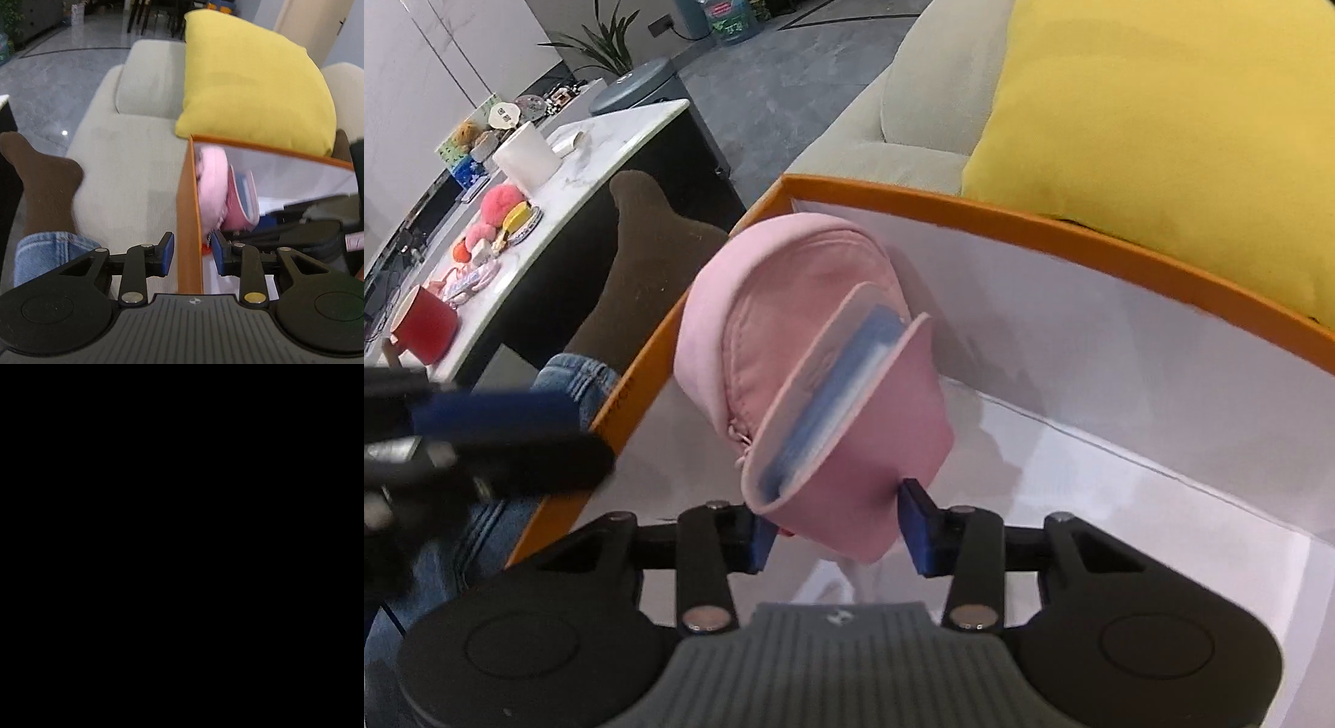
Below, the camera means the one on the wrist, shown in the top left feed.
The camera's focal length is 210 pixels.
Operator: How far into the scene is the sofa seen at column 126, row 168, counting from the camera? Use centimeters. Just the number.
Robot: 35.2
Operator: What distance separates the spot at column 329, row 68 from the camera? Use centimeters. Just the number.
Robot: 50.5
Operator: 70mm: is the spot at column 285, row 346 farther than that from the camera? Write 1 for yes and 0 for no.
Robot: 0
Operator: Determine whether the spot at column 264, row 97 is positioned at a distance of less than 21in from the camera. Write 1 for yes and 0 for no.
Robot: 1
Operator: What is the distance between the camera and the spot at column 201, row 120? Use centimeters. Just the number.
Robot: 37.3
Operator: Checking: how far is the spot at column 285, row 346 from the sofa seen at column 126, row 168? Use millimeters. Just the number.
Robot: 344
